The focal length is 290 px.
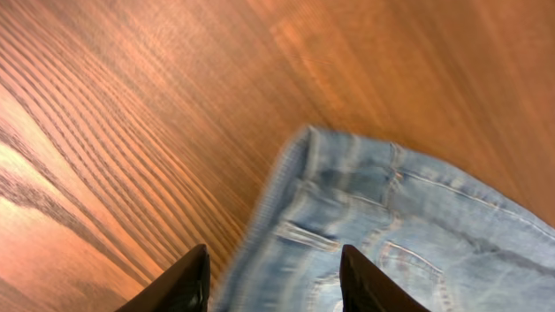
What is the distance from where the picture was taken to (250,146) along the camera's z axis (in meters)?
0.238

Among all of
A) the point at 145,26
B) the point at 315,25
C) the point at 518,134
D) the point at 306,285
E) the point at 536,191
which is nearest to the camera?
the point at 145,26

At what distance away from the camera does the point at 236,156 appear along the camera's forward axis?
0.236 meters

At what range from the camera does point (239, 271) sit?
0.834ft

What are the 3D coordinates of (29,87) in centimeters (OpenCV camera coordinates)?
(-16.6, -4.6, 19.0)

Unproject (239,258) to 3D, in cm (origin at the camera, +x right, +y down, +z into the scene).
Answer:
(-3.4, 9.0, 25.2)

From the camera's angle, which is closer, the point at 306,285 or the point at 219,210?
the point at 219,210

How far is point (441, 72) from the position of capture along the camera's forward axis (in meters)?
0.277

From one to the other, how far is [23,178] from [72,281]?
0.086m

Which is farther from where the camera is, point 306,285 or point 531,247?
point 531,247

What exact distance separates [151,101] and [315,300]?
0.236m

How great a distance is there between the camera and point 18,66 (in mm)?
187

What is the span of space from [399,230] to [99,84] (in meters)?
0.297

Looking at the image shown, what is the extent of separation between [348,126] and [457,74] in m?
0.129

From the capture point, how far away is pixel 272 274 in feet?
0.866

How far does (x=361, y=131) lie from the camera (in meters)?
0.264

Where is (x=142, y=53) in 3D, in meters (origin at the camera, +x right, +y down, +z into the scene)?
(-0.097, -0.073, 0.205)

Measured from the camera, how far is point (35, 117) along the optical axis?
0.194m

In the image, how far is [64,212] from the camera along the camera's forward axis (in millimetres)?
208

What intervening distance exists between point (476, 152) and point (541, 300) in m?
0.253

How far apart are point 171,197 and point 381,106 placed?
20.1 centimetres

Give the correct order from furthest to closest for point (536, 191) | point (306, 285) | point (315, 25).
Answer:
point (536, 191), point (306, 285), point (315, 25)

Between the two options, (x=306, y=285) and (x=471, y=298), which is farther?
(x=471, y=298)
